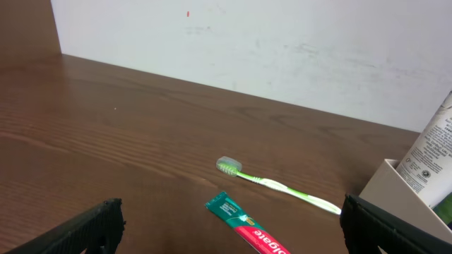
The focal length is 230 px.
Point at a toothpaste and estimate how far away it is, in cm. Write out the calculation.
Pixel: (222, 205)
Endpoints: (241, 235), (254, 221)
Size in pixels = √((254 − 241)² + (235 − 221)²) = 19 px
Real size ≈ 2.2 cm
Distance from the camera = focal length × real size / size in pixels = 230 × 2.2 / 19 = 26.6 cm
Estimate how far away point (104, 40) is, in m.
0.610
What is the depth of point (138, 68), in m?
0.639
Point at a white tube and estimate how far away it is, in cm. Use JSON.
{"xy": [424, 168], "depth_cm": 24.3}
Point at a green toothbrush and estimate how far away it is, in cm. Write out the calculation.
Pixel: (228, 165)
Endpoints: (217, 161), (336, 214)
Size in pixels = √((336 − 217)² + (214 − 161)²) = 130 px
Real size ≈ 18.8 cm
Distance from the camera = focal length × real size / size in pixels = 230 × 18.8 / 130 = 33.3 cm
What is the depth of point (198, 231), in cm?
26.5
